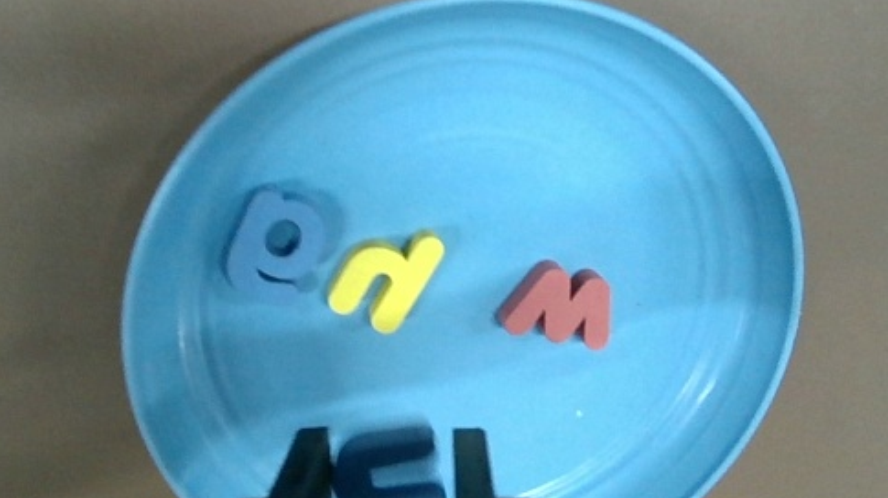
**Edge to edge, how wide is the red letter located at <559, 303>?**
2.3cm.

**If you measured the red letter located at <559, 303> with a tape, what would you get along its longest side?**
3.3cm.

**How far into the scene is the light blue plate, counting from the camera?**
21.3cm.

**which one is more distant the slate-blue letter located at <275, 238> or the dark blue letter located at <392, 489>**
The slate-blue letter.

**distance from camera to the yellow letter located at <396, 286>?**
20.6cm.

